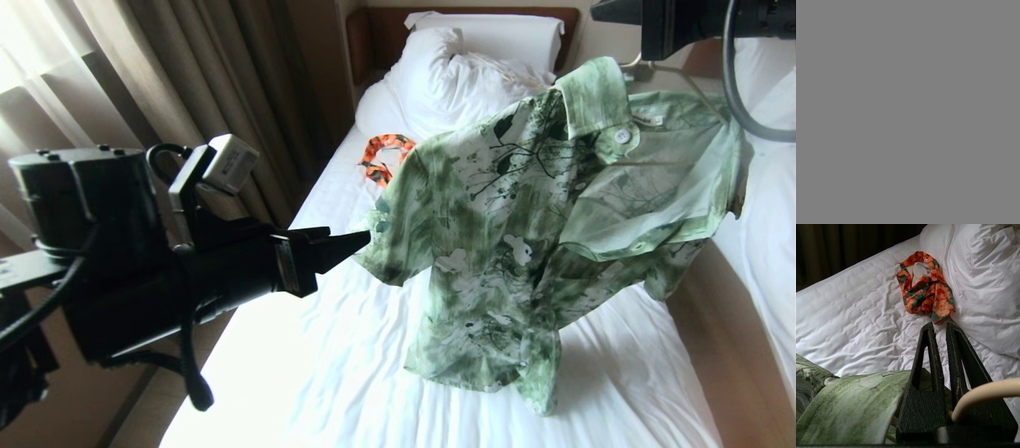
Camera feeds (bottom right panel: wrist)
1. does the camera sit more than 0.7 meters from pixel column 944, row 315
yes
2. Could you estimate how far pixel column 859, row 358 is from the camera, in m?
0.802 meters
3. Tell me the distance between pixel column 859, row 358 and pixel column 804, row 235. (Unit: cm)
109.8 centimeters
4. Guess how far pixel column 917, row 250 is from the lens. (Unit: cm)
120.4 centimeters
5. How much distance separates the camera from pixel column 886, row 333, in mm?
888 millimeters
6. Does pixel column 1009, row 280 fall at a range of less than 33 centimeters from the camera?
no
